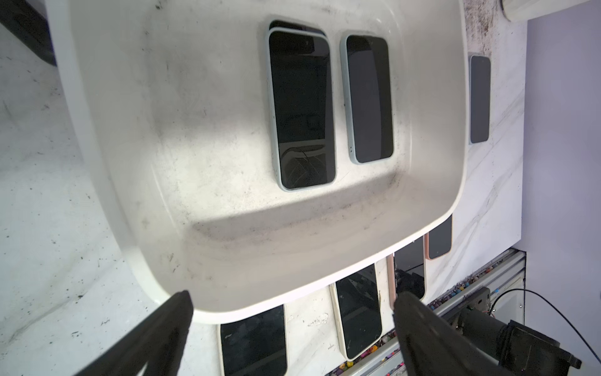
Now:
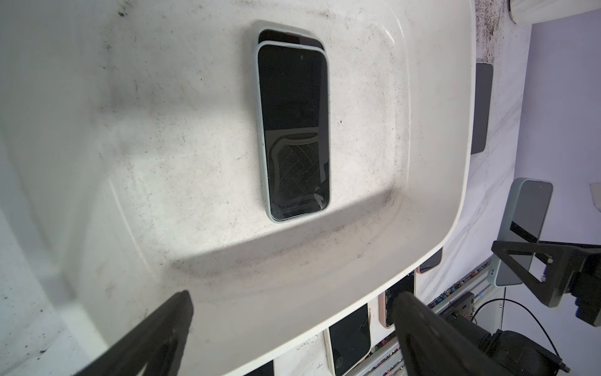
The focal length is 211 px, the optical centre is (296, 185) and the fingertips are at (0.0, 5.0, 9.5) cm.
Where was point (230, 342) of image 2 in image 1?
[246, 287]
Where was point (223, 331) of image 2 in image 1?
[239, 280]
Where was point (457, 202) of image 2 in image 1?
[459, 177]
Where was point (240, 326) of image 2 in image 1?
[255, 277]
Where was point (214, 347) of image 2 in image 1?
[230, 291]
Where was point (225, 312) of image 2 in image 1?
[241, 267]
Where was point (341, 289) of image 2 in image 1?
[346, 253]
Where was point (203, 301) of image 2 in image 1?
[221, 259]
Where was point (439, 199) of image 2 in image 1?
[442, 177]
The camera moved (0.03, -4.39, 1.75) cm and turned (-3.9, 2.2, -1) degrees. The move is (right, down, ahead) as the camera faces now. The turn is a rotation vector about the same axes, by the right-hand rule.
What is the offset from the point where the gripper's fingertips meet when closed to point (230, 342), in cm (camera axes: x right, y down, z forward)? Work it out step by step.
Match in image 1: (246, 287)
Lens distortion: small
Without the rotation = (246, 287) rotated by (3.9, -2.2, 1) degrees = (237, 270)
Shift in y = 270 - 342 = -72 px
Pixels from centre = 270 - 185 = 85 px
Depth = (focal length * move down - pixels from centre * move ahead) / shift = (211 * (-4.39) - 85 * 1.75) / (-72) = (-926.29 - 148.75) / (-72) = -1075.04 / (-72) = 14.9 cm
Right of the camera ~ -4.6 cm
Down from the camera ~ 10.3 cm
From the fingertips = (right, down, depth) - fingertips = (-4.6, 10.3, 14.9) - (0.0, 5.0, 9.5) = (-4.6, 5.3, 5.4) cm
Between the fingers? no
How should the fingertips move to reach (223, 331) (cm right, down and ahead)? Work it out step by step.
Match in image 1: (239, 280)
Lens distortion: small
Without the rotation = (239, 280) rotated by (3.9, -2.2, 1) degrees = (230, 263)
Shift in y = 263 - 331 = -68 px
Pixels from centre = 263 - 185 = 78 px
Depth = (focal length * move down - pixels from centre * move ahead) / shift = (211 * (-4.39) - 78 * 1.75) / (-68) = (-926.29 - 136.5) / (-68) = -1062.79 / (-68) = 15.6 cm
Right of the camera ~ -5.4 cm
Down from the camera ~ 10.1 cm
From the fingertips = (right, down, depth) - fingertips = (-5.4, 10.1, 15.6) - (0.0, 5.0, 9.5) = (-5.4, 5.1, 6.1) cm
Between the fingers? no
